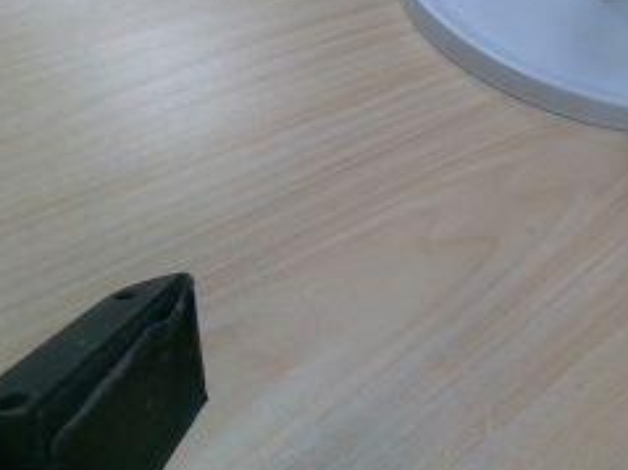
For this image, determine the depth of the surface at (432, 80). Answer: Roughly 24.1 cm
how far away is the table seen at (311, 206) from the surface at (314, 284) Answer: Roughly 3.2 cm
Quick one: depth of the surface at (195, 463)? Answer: Roughly 14.6 cm
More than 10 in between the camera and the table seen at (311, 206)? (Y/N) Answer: N
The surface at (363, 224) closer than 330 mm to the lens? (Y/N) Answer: Y
